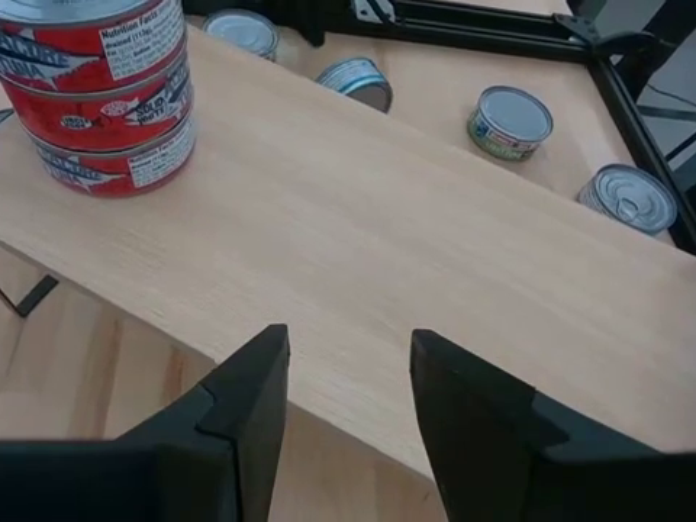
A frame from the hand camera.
Prompt: Looking from the camera, how much further away is the spot at <661, 218> than the spot at <128, 76>?
a) 635 millimeters b) 912 millimeters c) 441 millimeters d) 307 millimeters
Response: d

Prompt: What is the distance between the camera and the spot at <440, 93>?
a) 569 millimeters b) 844 millimeters
Response: a

Prompt: Guess how far the spot at <79, 173> is from the lens.
a) 139 millimeters b) 329 millimeters c) 214 millimeters
Response: c

Prompt: Let me know whether the spot at <435, 60> is farther from the camera than 310 millimeters.
a) No b) Yes
Response: b

Prompt: How far apart, point to point, are the spot at <283, 171> and the spot at <440, 93>?
a) 371 millimeters b) 1174 millimeters c) 660 millimeters d) 208 millimeters
Response: a

Prompt: What's the distance from my viewpoint to the spot at <335, 283>?
a) 415 millimeters b) 73 millimeters c) 130 millimeters d) 232 millimeters
Response: d

